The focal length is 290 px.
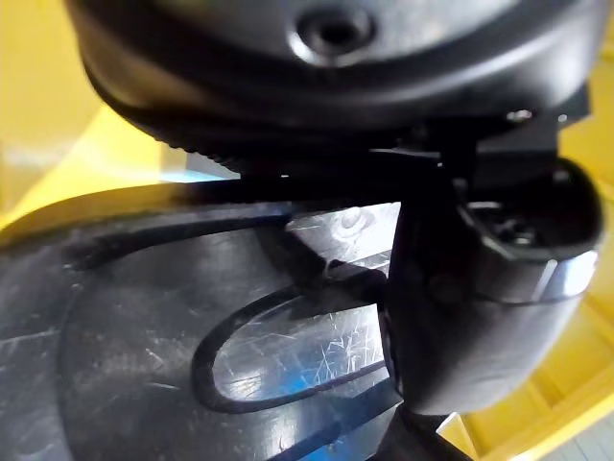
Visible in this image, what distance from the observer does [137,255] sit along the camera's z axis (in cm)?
7.0

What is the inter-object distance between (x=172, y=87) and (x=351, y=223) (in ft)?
0.181

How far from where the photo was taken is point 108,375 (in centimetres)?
7.5

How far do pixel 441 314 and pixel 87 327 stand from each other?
84 mm

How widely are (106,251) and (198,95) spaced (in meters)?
0.041

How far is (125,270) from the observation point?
0.070 metres

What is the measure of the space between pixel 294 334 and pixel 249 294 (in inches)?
0.92

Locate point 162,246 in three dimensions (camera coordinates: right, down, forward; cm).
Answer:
(-4.0, 0.0, 7.2)

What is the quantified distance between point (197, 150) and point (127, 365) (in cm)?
6.1

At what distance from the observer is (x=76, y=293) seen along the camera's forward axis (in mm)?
66

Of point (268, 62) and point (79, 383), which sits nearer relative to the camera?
point (268, 62)

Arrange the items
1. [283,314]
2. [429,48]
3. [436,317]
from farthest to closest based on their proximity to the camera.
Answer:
1. [283,314]
2. [436,317]
3. [429,48]

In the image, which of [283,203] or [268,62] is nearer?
[268,62]

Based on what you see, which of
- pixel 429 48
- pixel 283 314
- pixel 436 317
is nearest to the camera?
pixel 429 48

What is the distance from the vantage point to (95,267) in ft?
0.218

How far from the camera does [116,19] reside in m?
0.041

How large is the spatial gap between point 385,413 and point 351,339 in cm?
6.0

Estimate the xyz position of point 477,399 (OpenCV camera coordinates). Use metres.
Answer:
(0.042, 0.041, 0.078)

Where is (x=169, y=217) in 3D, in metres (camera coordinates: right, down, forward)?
(-0.035, -0.007, 0.066)

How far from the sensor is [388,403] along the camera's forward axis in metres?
0.140

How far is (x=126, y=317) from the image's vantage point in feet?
0.243

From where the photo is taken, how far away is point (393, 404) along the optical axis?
14.2 cm
